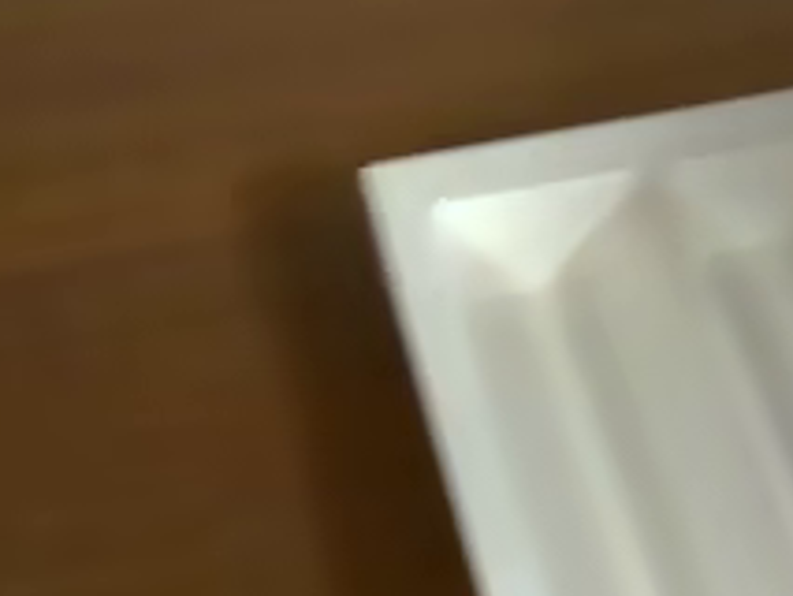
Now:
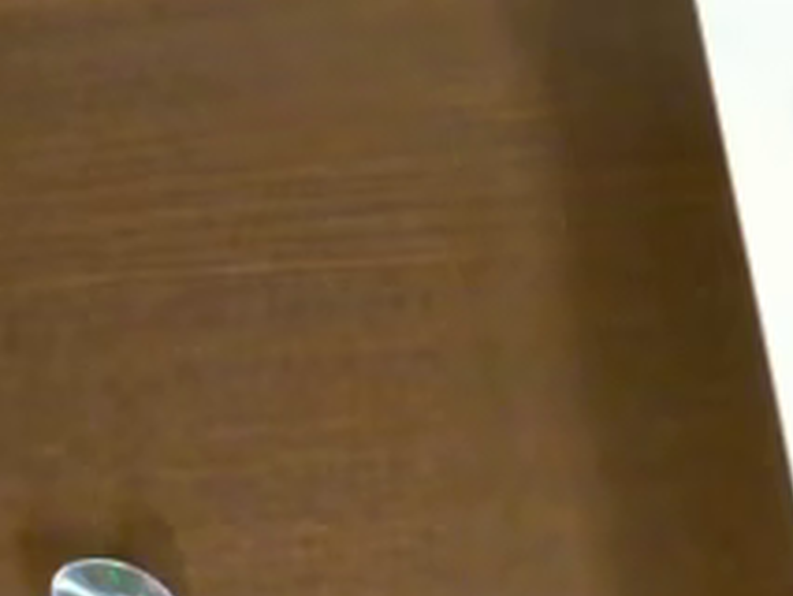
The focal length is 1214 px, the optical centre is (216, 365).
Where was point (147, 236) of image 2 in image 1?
out of view
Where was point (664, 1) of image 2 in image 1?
[382, 270]
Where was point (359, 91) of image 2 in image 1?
[134, 357]
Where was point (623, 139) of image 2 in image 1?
[358, 386]
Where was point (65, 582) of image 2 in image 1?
out of view
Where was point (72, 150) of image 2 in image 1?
out of view
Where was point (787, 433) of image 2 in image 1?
out of view
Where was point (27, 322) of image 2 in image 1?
out of view
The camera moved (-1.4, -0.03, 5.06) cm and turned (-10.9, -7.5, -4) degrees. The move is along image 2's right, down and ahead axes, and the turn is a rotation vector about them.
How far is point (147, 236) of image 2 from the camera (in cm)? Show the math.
Same point in image 1: out of view, so can't triangulate
Estimated depth ≈ 36.9 cm
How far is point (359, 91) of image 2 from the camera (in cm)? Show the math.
Same point in image 1: (134, 357)
Lens distortion: small
With the camera's turn undone = (134, 357) rotated by (10.9, 7.5, 4) degrees = (302, 123)
Shift in x = 302 − 359 = -57 px
Pixels from centre = 302 − 216 = 86 px
Depth = (focal length × move right − pixels from centre × move ahead) ÷ shift = (1214 × (-1.4) − 86 × 5.06) ÷ (-57) = (-1699.6 − 435.16) ÷ (-57) = -2134.76 ÷ (-57) = 37.5 cm
